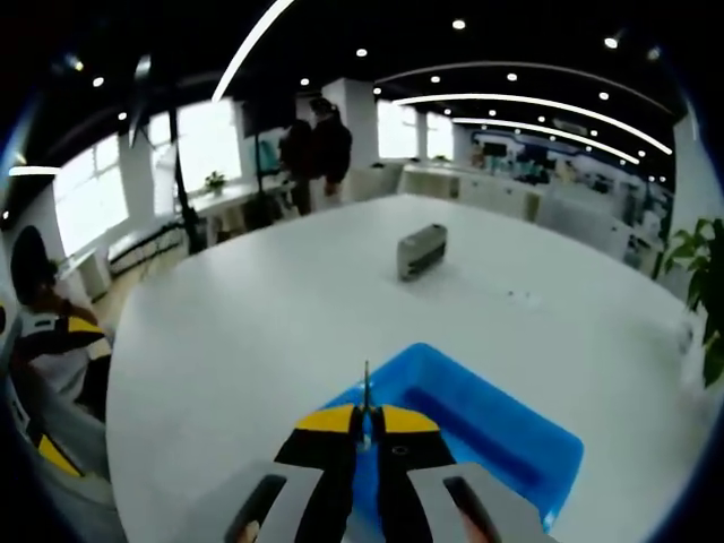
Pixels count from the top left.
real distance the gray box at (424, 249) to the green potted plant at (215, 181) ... 116.9 inches
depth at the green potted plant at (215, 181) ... 89.7 inches
